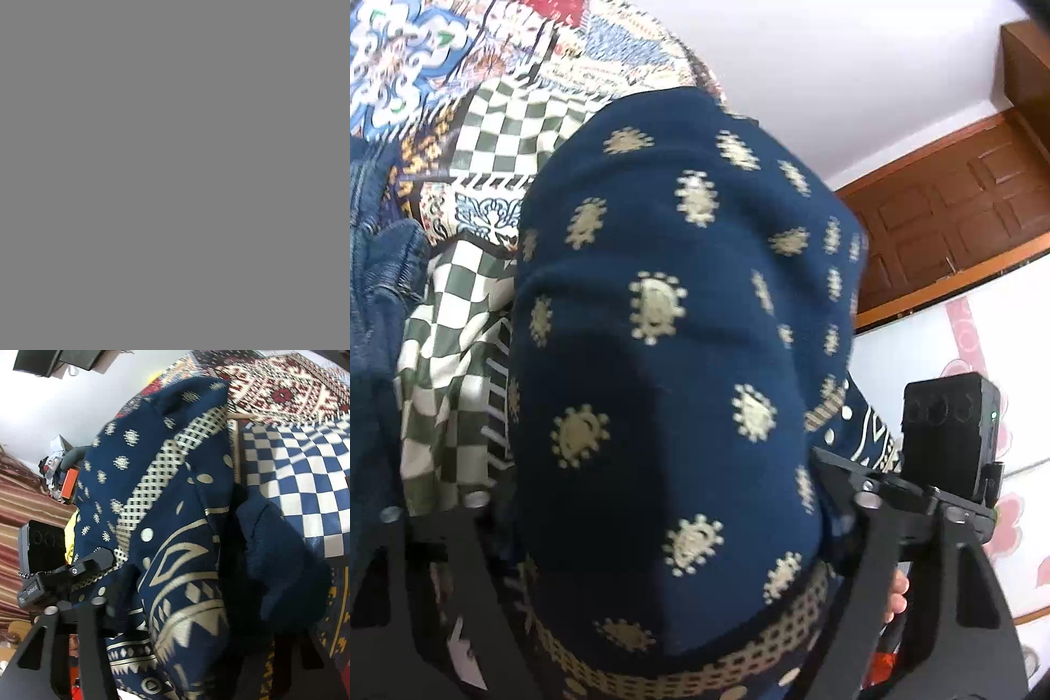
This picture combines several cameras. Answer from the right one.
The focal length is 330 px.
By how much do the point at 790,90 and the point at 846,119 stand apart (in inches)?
16.41

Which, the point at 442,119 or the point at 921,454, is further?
the point at 921,454

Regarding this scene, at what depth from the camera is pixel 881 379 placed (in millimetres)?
1128

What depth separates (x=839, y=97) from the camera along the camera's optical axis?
1126 millimetres

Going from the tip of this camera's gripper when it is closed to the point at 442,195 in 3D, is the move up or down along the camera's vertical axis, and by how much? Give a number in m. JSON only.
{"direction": "up", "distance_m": 0.116}

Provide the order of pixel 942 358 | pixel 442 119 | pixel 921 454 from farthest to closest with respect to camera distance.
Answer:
pixel 942 358
pixel 921 454
pixel 442 119

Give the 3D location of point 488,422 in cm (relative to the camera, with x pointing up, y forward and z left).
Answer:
(-2.8, 10.5, 8.0)

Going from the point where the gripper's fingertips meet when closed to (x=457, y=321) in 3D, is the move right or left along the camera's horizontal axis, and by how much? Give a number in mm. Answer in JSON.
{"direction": "left", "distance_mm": 89}

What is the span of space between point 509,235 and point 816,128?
1.769m

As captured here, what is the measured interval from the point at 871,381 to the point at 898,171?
4.423 feet

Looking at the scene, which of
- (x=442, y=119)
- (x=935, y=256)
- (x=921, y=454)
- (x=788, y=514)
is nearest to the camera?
(x=788, y=514)

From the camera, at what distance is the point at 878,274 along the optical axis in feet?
5.459

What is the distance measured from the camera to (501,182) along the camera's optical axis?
0.478ft

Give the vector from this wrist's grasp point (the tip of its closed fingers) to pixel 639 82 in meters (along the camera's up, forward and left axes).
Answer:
(0.277, 0.094, 0.038)

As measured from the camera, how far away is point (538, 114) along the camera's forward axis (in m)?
0.154

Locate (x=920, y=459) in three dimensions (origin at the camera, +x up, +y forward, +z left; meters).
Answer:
(-0.076, 0.183, -0.155)

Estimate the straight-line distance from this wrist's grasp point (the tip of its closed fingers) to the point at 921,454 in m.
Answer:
0.179

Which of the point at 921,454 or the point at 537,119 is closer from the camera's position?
the point at 537,119

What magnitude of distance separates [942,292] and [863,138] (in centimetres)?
112.4

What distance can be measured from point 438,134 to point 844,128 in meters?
1.889

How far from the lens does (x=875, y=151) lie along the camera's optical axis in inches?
61.28

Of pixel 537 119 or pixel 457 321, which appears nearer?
pixel 457 321

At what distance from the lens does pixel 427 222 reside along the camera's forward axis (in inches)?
4.44

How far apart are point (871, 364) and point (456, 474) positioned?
4.302 ft

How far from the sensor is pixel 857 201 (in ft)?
5.633

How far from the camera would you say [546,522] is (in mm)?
60

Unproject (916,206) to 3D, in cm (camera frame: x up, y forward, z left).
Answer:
(80.9, 146.9, -126.4)
